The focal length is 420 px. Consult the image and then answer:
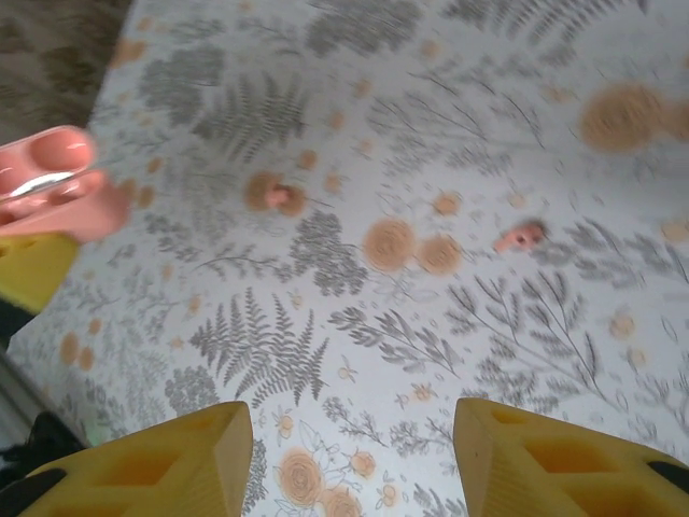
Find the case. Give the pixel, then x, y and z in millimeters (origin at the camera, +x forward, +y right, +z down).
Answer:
(54, 178), at (198, -140, -38)

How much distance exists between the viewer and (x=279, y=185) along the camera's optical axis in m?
0.391

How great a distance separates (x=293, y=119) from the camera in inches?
15.67

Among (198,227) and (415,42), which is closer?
(415,42)

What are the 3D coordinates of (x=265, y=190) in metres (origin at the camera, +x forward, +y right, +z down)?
(0.399, -0.078, -0.065)

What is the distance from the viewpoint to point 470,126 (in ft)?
1.020

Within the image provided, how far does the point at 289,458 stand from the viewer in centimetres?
33.5

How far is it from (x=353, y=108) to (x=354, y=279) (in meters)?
0.151

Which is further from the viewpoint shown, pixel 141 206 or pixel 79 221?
pixel 141 206

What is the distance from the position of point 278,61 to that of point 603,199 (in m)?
0.324

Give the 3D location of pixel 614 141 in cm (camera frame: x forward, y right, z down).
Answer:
(26.3, 16.8, -7.4)

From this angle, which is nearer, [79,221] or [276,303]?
[79,221]

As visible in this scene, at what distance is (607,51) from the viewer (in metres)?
0.274

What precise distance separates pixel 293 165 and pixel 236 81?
0.139 meters

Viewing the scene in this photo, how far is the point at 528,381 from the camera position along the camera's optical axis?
26.2 centimetres

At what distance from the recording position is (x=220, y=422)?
0.078 m

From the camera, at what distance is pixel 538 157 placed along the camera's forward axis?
11.15 inches

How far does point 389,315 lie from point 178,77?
39.7 cm
